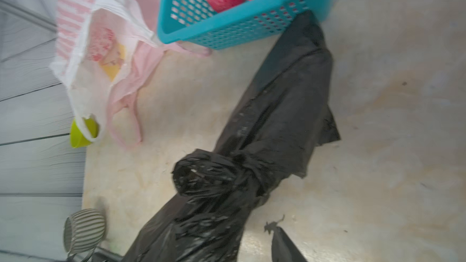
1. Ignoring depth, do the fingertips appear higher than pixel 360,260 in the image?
Yes.
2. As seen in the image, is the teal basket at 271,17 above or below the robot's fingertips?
The teal basket at 271,17 appears above the robot's fingertips in the image.
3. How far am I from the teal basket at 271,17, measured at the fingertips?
21.2 centimetres from the fingertips.
